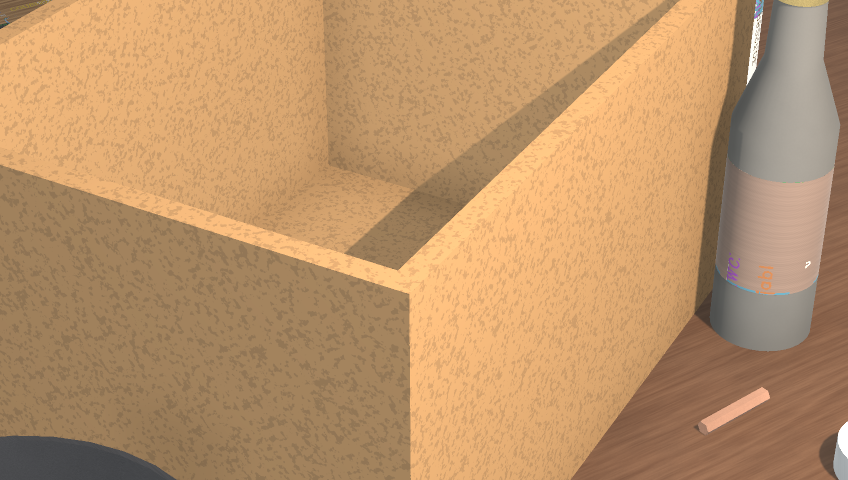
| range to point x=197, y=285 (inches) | 28.0 |
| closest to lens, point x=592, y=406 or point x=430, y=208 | point x=592, y=406 |
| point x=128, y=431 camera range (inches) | 30.8 |
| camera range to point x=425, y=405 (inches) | 27.4 |
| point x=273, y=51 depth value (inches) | 42.1 |
